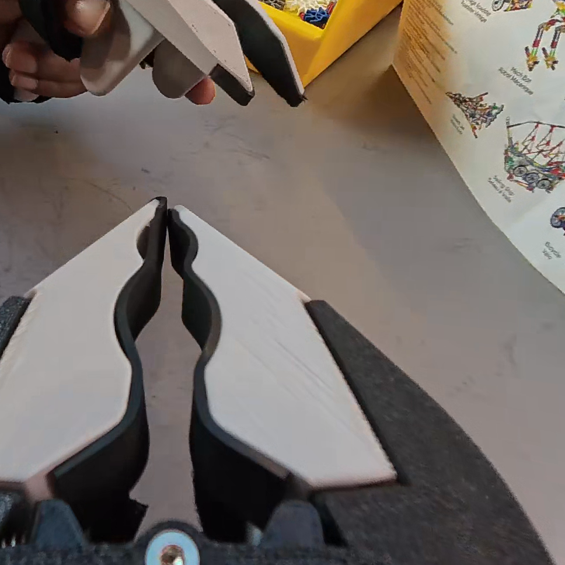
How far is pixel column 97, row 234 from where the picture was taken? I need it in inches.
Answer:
8.8 inches, roughly.
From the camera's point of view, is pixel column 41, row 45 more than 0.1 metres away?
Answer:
yes
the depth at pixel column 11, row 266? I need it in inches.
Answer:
I'd estimate 7.8 inches.
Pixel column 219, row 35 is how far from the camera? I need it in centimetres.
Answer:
15.4 centimetres from the camera.
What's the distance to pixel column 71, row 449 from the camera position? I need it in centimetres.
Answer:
Depth: 6.3 centimetres.
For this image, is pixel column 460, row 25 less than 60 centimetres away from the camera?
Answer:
yes
